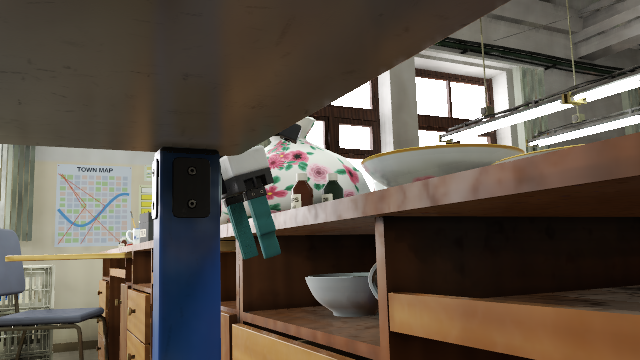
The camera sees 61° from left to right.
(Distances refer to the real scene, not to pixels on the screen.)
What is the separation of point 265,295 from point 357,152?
17.196 ft

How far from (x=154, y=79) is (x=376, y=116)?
623.8 cm

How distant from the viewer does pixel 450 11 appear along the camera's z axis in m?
0.187

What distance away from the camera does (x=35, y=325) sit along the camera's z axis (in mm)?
2562

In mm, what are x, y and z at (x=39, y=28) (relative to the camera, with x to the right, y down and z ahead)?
(-98, -53, 190)

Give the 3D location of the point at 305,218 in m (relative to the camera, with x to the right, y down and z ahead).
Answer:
(-0.020, 0.052, 0.735)

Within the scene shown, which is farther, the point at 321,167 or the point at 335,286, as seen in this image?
the point at 321,167

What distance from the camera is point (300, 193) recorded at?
3.304 feet

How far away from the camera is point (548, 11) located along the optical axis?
7.405 metres

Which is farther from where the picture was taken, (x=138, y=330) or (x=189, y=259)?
(x=138, y=330)

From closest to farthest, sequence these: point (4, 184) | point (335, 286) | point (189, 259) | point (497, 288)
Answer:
point (189, 259)
point (497, 288)
point (335, 286)
point (4, 184)

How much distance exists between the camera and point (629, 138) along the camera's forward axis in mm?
325

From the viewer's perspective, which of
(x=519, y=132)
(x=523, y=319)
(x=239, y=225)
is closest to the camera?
(x=523, y=319)

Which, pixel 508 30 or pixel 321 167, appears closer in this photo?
pixel 321 167

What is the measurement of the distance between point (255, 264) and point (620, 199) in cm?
70.5

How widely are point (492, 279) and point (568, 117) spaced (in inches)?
301.46

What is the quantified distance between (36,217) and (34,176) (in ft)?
1.122

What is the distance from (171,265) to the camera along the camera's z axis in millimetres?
382

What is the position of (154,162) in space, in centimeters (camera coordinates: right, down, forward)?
(-12.1, -1.3, 39.8)

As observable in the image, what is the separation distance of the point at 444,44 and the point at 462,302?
6.465 meters

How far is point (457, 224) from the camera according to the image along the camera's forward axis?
2.131 feet

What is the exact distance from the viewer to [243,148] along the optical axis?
0.411 meters

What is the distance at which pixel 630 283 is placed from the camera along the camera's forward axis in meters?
0.772
